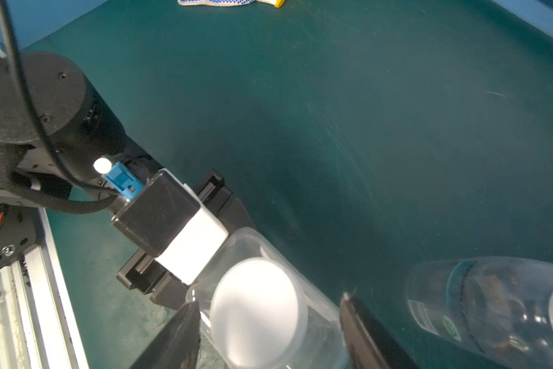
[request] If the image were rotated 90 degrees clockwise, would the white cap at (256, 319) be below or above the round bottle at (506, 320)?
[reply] Above.
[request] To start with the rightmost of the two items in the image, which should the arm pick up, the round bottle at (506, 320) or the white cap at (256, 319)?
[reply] The round bottle.
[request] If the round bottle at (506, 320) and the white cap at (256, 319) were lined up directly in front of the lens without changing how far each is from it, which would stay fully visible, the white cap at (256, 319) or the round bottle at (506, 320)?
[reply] The white cap.
